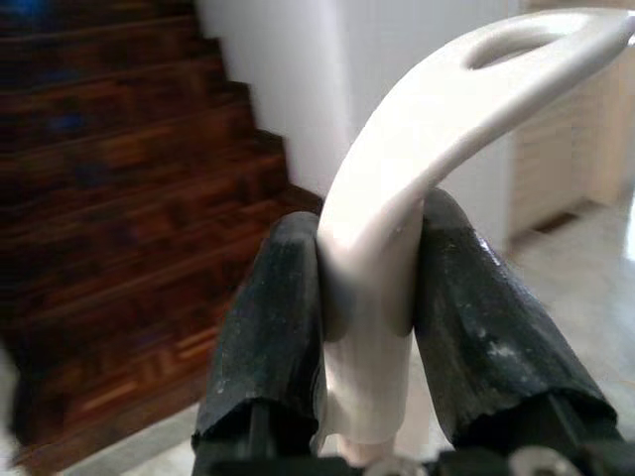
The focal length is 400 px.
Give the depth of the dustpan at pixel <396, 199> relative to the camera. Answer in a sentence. It's roughly 0.062 meters from the lens.
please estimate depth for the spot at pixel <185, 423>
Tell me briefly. 0.956 meters.
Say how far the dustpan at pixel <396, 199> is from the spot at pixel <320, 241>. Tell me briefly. ~0.019 meters
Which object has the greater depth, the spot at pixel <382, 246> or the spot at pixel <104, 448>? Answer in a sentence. That's the spot at pixel <104, 448>.
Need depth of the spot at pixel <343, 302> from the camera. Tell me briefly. Roughly 0.076 meters.
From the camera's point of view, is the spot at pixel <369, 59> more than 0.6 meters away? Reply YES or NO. YES
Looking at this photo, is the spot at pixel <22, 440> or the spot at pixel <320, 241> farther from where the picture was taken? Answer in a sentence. It's the spot at pixel <22, 440>.
